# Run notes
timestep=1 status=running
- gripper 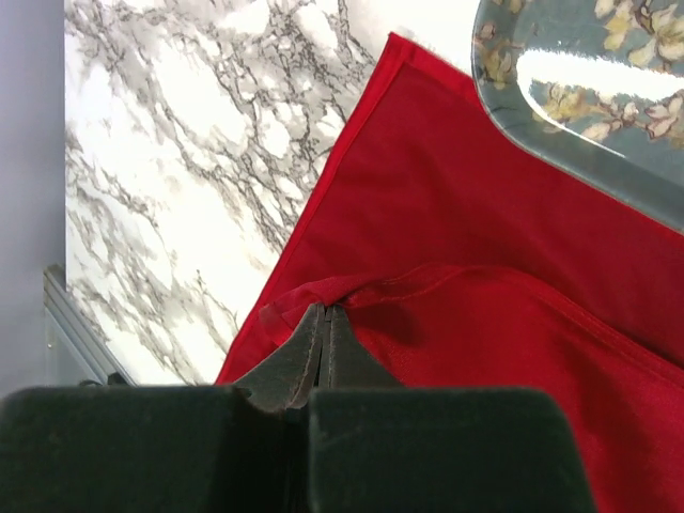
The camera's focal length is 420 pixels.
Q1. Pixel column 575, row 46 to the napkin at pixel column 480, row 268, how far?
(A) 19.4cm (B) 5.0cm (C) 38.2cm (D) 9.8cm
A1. D

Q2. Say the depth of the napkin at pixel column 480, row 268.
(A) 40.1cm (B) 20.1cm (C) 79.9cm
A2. B

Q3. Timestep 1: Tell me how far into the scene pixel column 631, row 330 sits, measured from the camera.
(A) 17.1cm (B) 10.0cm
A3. A

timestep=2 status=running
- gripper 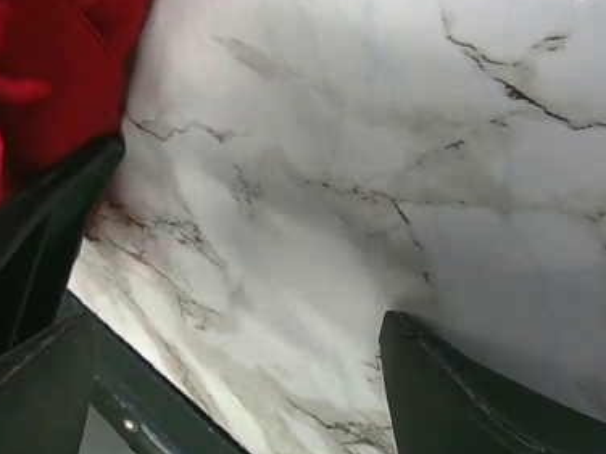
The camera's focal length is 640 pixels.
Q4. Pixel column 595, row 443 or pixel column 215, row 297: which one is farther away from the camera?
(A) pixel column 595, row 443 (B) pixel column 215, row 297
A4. B

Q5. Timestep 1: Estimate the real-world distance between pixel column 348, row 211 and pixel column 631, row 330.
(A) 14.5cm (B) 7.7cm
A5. A

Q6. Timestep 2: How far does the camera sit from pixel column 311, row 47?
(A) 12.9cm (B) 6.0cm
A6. A

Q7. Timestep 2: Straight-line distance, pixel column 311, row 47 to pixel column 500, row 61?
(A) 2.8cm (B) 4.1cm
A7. B

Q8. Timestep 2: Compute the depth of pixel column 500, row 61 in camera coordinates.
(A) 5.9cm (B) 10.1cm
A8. B

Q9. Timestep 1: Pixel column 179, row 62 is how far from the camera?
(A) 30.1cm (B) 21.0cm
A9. A

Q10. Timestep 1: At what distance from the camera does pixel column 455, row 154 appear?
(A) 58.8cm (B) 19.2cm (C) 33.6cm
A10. B

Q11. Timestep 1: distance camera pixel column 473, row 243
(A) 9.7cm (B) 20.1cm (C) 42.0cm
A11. B

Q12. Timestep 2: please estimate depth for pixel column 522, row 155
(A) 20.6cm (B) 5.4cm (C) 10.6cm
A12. C

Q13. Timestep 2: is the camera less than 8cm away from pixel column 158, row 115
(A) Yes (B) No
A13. B

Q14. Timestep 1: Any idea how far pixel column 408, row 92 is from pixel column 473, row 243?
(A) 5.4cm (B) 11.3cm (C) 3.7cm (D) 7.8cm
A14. D

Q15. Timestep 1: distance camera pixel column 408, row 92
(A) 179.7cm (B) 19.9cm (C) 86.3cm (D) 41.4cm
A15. B

